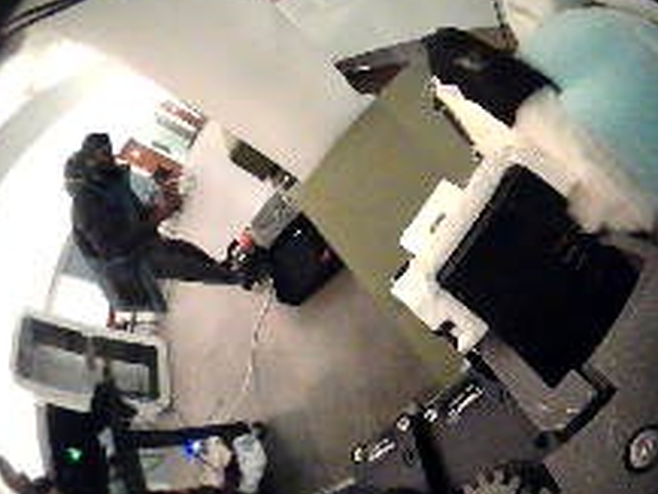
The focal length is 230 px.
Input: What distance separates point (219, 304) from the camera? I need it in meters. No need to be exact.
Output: It's roughly 1.95 m from the lens.
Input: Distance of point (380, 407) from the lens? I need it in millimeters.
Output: Maybe 815 mm.
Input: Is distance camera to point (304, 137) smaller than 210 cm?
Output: yes
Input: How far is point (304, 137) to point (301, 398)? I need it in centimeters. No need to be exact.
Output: It's about 134 cm.
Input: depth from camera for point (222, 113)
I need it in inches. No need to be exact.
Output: 32 in from the camera.
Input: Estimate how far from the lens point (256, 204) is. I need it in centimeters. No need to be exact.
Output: Estimated at 212 cm.
